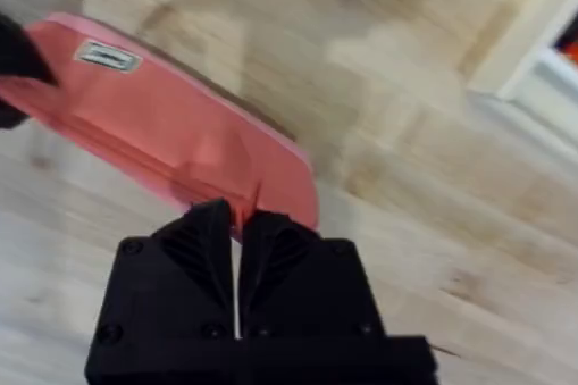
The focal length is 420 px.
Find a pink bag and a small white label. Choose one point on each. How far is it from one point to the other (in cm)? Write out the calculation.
Pink bag: at (132, 108), depth ≈ 23.6 cm
Small white label: at (99, 53), depth ≈ 25.7 cm
Difference in the image plane ≈ 4.6 cm
Depth difference = 25.7 − 23.6 = 2.1 cm
Total distance = √(difference in the image plane² + depth difference²) = √(4.6² + 2.1²) = 5.1 cm
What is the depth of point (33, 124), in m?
0.31
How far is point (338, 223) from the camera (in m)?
0.36
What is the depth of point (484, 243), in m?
0.38
